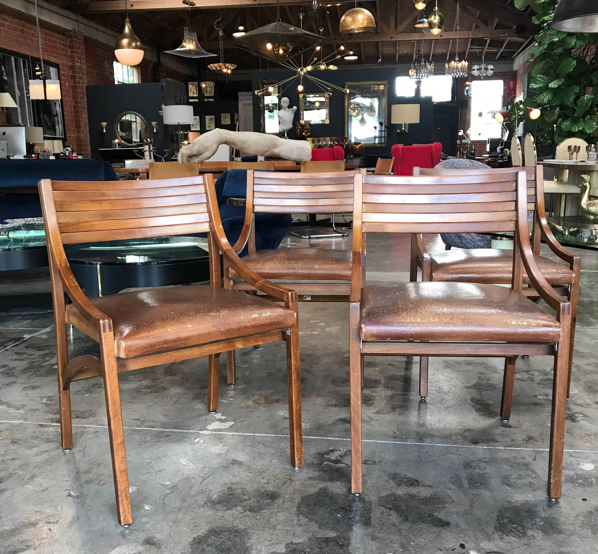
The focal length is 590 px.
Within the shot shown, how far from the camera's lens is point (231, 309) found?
1.54 metres

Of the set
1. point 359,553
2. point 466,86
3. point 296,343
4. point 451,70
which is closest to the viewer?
point 359,553

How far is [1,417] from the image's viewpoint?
6.60ft

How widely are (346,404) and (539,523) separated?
2.67 ft

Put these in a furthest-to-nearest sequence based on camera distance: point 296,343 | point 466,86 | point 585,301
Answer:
point 466,86, point 585,301, point 296,343

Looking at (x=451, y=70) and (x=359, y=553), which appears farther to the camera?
(x=451, y=70)

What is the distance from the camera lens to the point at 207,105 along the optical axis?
18.2 metres

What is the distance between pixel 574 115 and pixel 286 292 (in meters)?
7.58

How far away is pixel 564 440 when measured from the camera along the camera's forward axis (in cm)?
167

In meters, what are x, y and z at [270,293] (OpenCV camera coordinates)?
(-0.08, 0.05, 1.67)

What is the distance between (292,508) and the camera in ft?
4.78

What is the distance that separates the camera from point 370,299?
1612 mm

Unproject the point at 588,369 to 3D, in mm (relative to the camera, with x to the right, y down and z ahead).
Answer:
(1186, 378, 2400)

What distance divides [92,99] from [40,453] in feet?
39.1

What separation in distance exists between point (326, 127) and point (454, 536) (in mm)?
14254

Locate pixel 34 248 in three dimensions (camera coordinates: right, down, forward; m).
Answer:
(-1.23, -0.13, 2.73)

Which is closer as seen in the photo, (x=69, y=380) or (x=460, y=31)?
(x=69, y=380)

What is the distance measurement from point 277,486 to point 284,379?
80cm

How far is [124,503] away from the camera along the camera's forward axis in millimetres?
1381

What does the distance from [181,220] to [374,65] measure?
2002 centimetres

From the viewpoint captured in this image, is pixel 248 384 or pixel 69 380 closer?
pixel 69 380

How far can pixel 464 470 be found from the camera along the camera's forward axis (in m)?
1.63

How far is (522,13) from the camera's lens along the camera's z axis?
13.4 m
